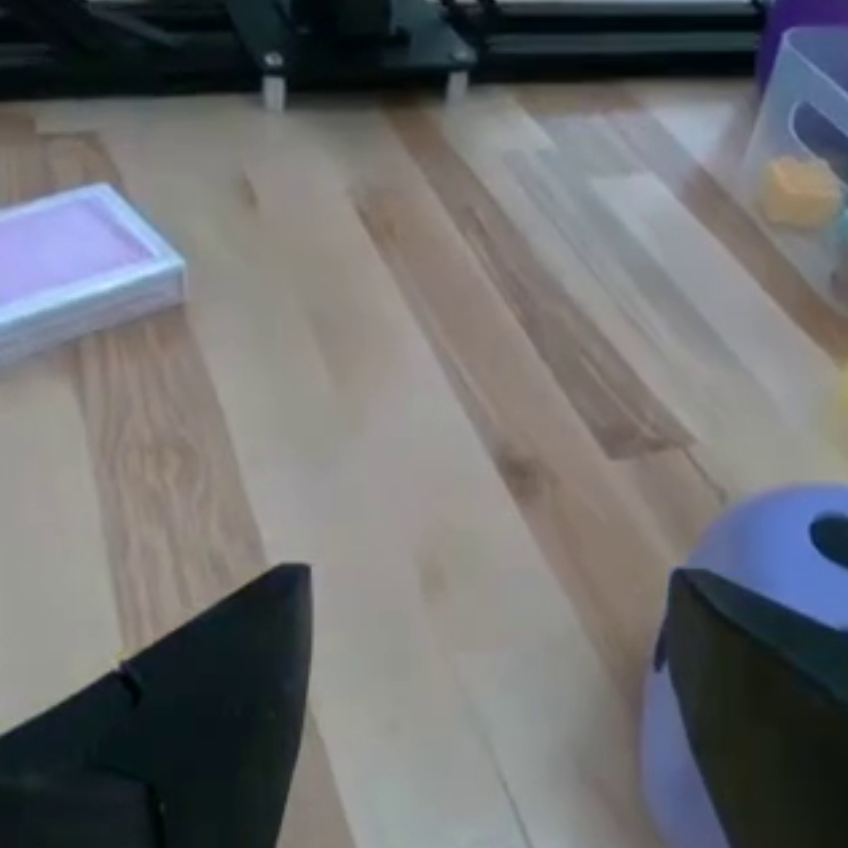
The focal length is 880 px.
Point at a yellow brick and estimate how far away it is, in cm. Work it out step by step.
Location: (801, 183)
Opposite edges: (798, 227), (807, 158)
Size in pixels = √((807 − 798)² + (227 − 158)²) = 70 px
True size ≈ 3.2 cm
Depth = focal length × true size ÷ size in pixels = 880 × 3.2 ÷ 70 = 40.2 cm
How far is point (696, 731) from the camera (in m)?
0.097
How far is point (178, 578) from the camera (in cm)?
26.3
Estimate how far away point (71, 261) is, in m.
0.327
